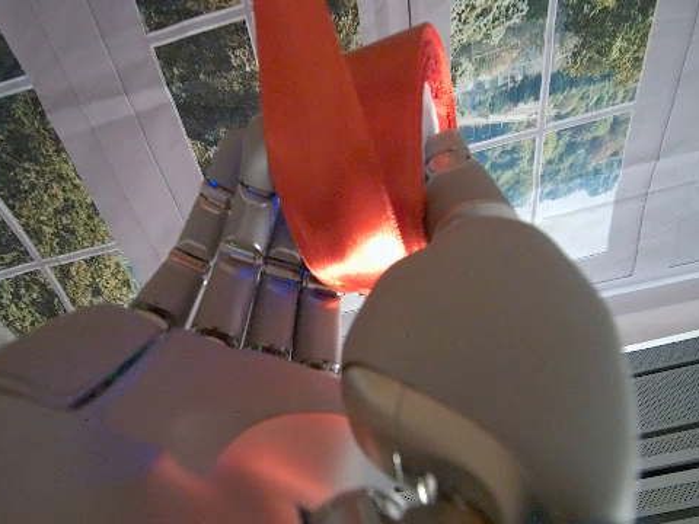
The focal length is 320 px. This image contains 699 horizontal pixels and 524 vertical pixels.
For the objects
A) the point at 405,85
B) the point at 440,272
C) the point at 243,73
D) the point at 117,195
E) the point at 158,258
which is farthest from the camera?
the point at 158,258

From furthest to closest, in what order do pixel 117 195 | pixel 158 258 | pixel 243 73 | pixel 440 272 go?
1. pixel 158 258
2. pixel 117 195
3. pixel 243 73
4. pixel 440 272

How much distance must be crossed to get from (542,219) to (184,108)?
0.519 meters

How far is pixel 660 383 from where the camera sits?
1.317 metres

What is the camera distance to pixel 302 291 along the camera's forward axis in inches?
4.62

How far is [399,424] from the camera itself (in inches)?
1.89

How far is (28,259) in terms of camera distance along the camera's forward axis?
0.436 m

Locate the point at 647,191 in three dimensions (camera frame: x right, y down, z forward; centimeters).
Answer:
(42.9, -9.4, 52.4)

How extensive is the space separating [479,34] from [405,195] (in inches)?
15.95

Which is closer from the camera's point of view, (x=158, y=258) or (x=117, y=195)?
(x=117, y=195)

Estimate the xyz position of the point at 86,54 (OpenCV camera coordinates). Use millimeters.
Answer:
(-299, -218, 345)

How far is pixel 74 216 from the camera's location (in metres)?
0.417

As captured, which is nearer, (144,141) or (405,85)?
(405,85)

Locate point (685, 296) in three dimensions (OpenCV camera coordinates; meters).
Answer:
(0.588, 0.058, 0.638)

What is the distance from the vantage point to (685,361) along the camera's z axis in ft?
4.485

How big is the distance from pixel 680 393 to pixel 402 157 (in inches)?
67.98

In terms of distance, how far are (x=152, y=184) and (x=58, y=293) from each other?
24.4 cm

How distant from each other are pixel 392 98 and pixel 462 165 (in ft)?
0.088

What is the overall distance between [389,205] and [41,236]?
0.564 m

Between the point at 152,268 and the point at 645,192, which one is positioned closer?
the point at 152,268

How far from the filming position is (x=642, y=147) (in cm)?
49.2

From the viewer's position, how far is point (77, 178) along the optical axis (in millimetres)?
398

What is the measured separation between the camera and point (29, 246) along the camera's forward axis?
428 millimetres
